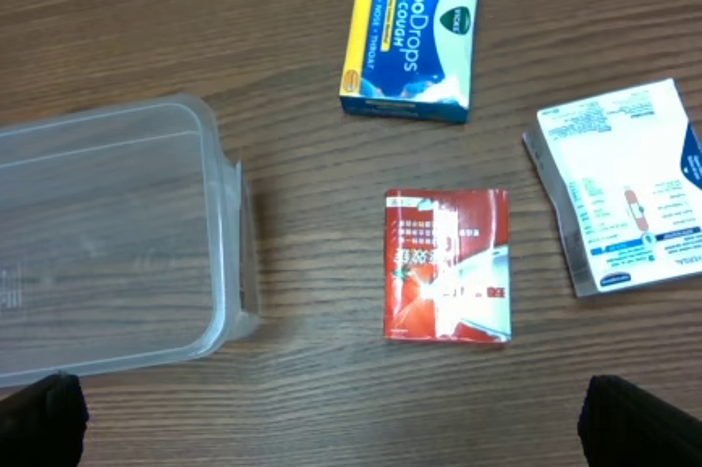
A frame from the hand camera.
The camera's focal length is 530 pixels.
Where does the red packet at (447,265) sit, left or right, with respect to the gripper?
Right.

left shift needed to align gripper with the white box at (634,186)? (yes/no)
No.

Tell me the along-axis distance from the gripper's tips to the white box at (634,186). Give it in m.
About 0.194 m.

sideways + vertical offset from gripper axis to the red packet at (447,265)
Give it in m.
0.068 m to the right, 0.078 m down.

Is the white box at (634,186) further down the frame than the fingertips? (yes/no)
No.

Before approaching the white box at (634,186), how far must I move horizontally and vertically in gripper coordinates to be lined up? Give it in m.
0.167 m to the right, 0.033 m down.

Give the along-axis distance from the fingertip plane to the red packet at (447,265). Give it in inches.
About 7.3 in.

